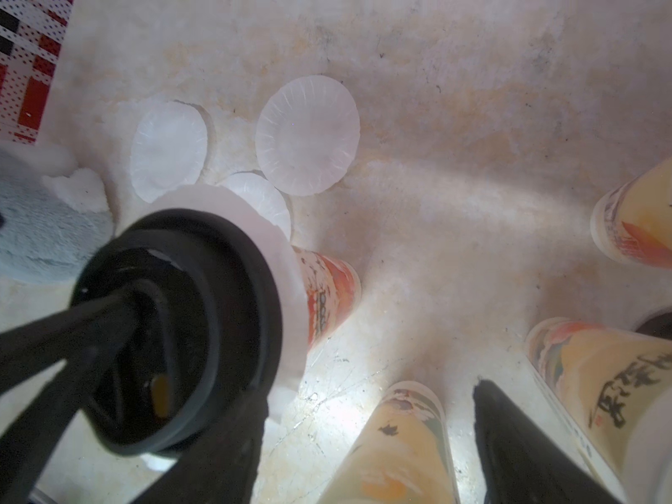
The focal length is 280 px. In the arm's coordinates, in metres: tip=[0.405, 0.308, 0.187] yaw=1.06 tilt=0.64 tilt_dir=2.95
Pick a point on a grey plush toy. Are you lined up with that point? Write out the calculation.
Grey plush toy: pixel (54, 211)
Going straight down, the gripper lands at: (411, 333)
Offset right in the picture ≈ -0.362 m
Offset up in the picture ≈ 0.111 m
Picture right, in the arm's axes = (cos(yaw), sin(yaw)) = (cos(1.06), sin(1.06)) = (0.489, 0.872)
Picture up, in the arm's axes = (-sin(yaw), cos(yaw)) = (-0.872, 0.489)
Move = offset right * picture right + offset up * picture up = -0.362 * (0.489, 0.872) + 0.111 * (-0.872, 0.489) = (-0.274, -0.261) m
Goal = tip + move = (0.405, 0.308) + (-0.274, -0.261) = (0.131, 0.047) m
Length of the move = sqrt((-0.274)^2 + (-0.261)^2) = 0.378 m
Lined up (within 0.02 m)? 0.378 >= 0.02, so no
